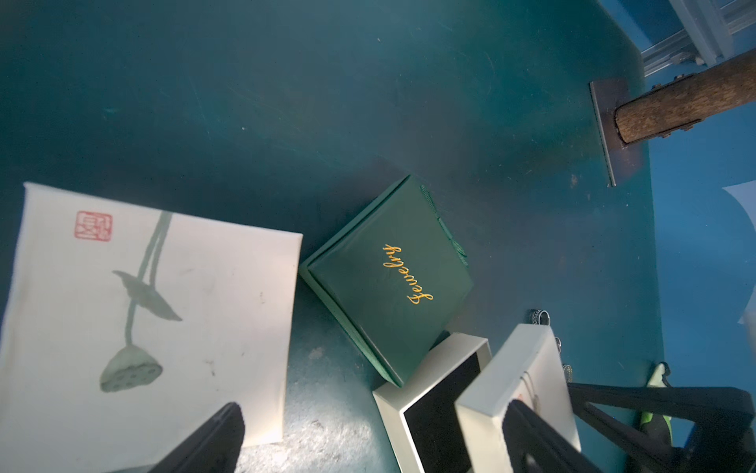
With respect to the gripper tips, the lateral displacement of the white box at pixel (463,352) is 6.1 centimeters to the right.
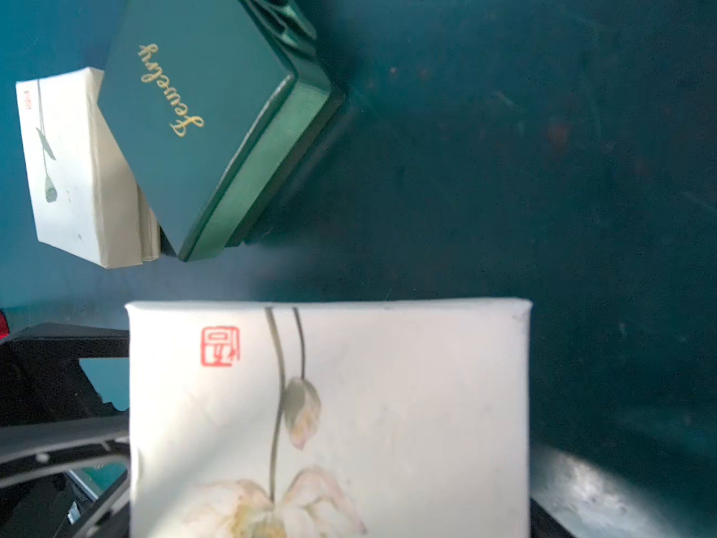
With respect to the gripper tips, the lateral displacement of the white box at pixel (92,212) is 11.9 centimeters to the left.
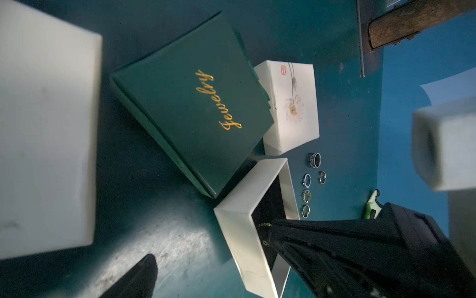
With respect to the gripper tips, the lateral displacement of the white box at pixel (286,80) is 5.2 centimeters to the right.
